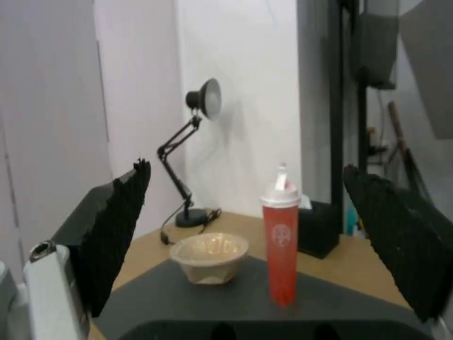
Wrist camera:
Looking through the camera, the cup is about 46.4 centimetres away.
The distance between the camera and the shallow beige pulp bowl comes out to 65.3 centimetres.
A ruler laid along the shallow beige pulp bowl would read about 17.9 centimetres.
